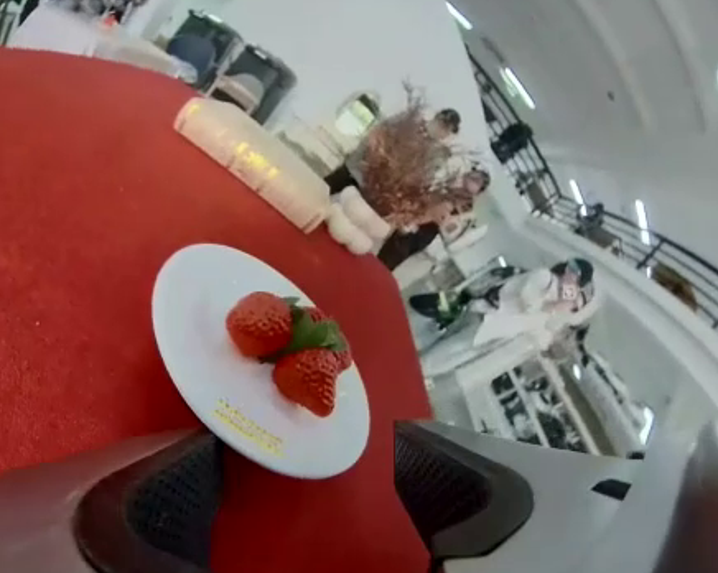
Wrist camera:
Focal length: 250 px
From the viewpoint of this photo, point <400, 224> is 16.0in away.
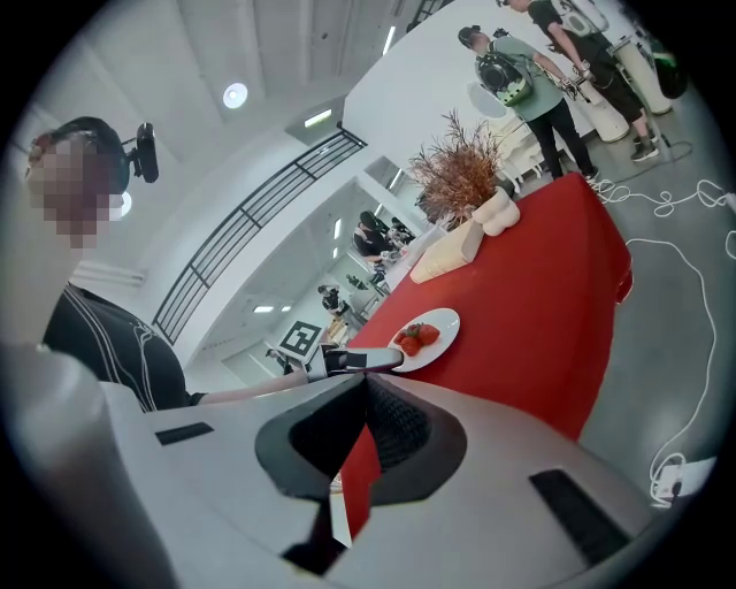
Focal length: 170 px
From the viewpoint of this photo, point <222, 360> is 131.8in away.
